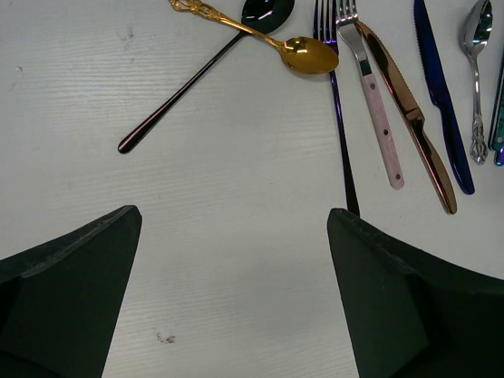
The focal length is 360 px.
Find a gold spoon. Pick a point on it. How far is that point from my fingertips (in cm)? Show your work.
Where the fingertips would meet: pixel (233, 214), depth ≈ 14.9 cm
Gold spoon: pixel (305, 54), depth ≈ 31.6 cm
Forward = object depth - fingertip depth = 31.6 - 14.9 = 16.7 cm
Right of the fingertips ≈ 5.9 cm
Down from the fingertips ≈ -12.4 cm
Distance = sqrt(forward^2 + right^2 + down^2) = sqrt(16.7^2 + 5.9^2 + (-12.4)^2) = 21.6 cm
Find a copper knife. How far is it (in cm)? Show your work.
Position in the image: (410, 110)
Opposite edges: (371, 30), (456, 209)
Span in pixels = sqrt((456 - 371)^2 + (209 - 30)^2) = 198 px
Real span ≈ 20.1 cm
Depth = focal length * real span / span in pixels = 360 * 20.1 / 198 = 36.5 cm
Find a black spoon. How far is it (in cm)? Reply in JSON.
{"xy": [269, 4], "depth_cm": 30.7}
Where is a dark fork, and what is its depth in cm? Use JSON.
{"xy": [325, 18], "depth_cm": 33.1}
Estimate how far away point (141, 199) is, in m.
0.311
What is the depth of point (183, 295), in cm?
31.9
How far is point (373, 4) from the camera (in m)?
0.343
